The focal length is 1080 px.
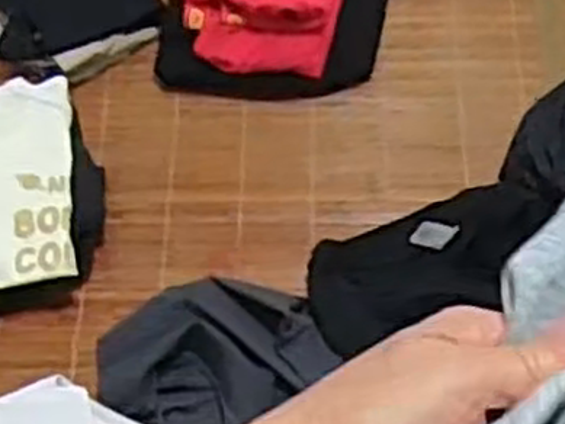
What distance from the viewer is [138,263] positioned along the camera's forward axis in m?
1.00

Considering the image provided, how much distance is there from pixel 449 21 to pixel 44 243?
483 millimetres

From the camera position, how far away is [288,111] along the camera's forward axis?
41.88 inches

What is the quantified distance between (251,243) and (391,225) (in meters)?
0.13

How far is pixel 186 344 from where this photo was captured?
3.016 feet

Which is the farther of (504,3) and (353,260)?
(504,3)

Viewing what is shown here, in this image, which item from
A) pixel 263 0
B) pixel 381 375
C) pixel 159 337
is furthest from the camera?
pixel 263 0

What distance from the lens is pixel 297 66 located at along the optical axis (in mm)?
1055

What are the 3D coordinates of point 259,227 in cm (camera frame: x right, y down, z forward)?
(-2.2, 1.4, 101.3)

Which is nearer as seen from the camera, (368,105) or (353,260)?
(353,260)

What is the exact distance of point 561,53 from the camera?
1.09m

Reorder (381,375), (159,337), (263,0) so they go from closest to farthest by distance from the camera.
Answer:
(381,375) < (159,337) < (263,0)

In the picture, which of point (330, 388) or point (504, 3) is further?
point (504, 3)

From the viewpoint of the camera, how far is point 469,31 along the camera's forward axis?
3.659 feet

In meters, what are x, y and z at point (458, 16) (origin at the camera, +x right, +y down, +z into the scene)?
(0.185, -0.205, 1.130)

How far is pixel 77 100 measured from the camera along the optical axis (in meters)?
1.08

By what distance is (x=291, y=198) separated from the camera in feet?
3.35

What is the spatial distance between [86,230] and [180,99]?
0.591 ft

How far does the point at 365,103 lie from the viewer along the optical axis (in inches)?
41.99

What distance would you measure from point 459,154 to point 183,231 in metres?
0.28

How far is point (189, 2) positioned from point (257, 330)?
0.34m

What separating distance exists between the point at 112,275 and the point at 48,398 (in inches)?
5.99

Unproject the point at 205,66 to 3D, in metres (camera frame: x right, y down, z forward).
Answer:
(-0.077, -0.146, 1.079)
